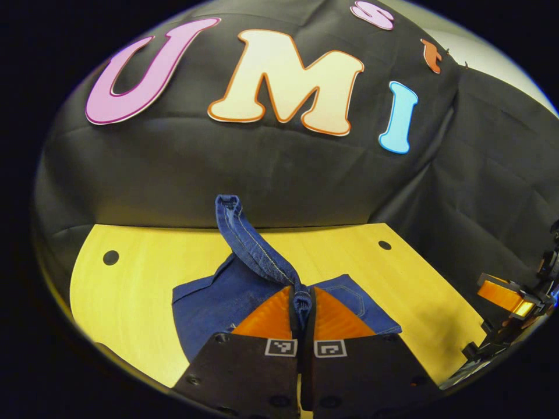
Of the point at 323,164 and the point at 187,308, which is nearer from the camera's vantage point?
the point at 187,308

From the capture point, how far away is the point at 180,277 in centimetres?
34.6

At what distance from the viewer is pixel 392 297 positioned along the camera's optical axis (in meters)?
0.357

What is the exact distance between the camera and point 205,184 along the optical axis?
41.1 cm

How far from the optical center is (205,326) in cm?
23.7

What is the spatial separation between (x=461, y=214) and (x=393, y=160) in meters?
0.504

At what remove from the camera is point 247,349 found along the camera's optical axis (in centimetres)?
5.8

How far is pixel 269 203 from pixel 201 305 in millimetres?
328

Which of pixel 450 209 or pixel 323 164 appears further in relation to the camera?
pixel 450 209

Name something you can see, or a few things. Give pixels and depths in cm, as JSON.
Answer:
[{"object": "yellow wooden table", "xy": [168, 262], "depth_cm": 37.4}, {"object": "black cloth wall", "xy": [283, 169], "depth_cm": 44.0}]

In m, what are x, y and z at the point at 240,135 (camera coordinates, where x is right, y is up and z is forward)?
(-0.086, 0.174, 0.360)

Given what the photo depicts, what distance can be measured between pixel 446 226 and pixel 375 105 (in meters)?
0.739

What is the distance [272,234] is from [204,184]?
0.256m

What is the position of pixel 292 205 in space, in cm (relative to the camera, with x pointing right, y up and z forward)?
(3.6, 1.2, 52.1)

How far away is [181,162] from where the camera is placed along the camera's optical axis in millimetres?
358

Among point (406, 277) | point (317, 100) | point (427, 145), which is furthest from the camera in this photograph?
point (427, 145)

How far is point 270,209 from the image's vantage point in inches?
19.98

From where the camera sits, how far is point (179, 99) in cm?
26.8
